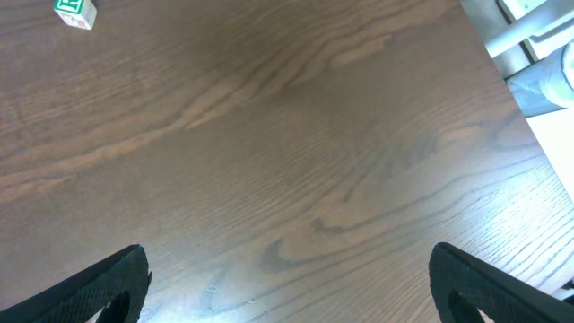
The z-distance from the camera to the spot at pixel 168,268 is 34.8 centimeters.
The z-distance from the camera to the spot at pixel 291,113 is 40.7 centimeters.
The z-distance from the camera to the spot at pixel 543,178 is 46.8 centimeters.
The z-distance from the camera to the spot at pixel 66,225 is 33.6 centimeters.
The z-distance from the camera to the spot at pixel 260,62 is 41.0 centimeters.
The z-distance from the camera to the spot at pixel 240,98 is 39.7 centimeters.
